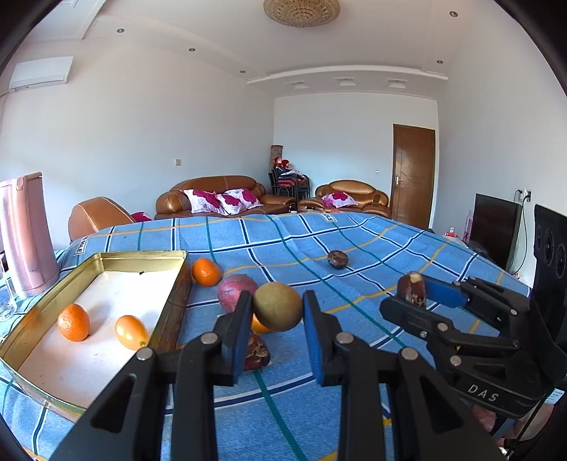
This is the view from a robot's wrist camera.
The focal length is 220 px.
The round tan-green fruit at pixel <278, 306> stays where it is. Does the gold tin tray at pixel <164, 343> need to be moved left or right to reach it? right
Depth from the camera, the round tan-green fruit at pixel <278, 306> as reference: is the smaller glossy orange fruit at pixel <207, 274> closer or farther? farther
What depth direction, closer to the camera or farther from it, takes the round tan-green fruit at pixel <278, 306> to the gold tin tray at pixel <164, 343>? farther
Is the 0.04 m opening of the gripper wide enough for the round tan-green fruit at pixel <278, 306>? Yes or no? Yes
